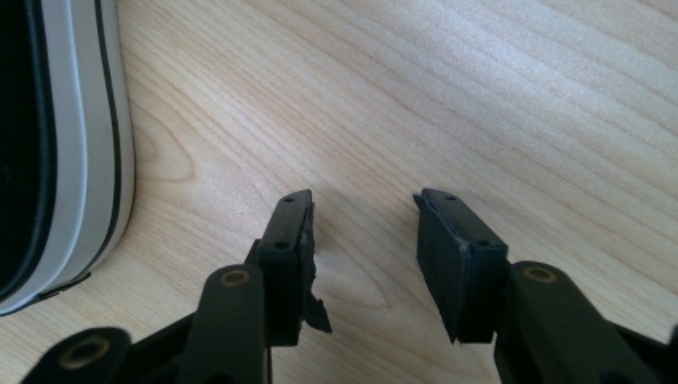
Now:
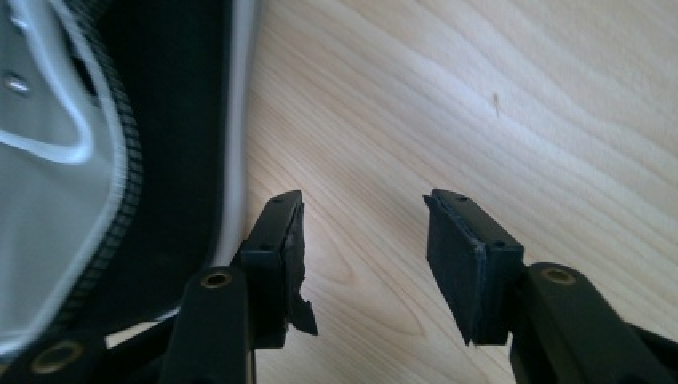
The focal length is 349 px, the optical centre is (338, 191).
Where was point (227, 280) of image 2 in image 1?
on the gripper
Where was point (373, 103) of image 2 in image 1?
out of view
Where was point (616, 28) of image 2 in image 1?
out of view
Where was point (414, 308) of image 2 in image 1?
[377, 272]
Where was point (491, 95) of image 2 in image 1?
out of view
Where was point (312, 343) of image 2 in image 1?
hidden
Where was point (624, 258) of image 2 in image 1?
out of view
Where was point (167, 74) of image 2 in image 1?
out of view
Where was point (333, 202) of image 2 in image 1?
[252, 132]
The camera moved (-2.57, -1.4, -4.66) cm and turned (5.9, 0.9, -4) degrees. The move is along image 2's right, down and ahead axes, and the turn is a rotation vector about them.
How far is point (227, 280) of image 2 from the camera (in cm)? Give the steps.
Match in image 1: it moves with the camera, so can't triangulate
Depth ≈ 6.6 cm
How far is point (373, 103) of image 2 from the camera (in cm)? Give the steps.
Match in image 1: out of view, so can't triangulate
Depth ≈ 15.6 cm
